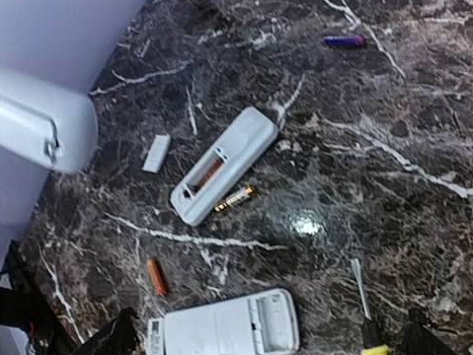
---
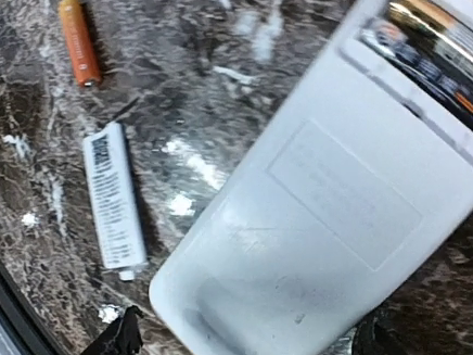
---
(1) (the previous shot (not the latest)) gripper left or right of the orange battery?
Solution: right
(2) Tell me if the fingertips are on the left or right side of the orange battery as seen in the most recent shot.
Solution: right
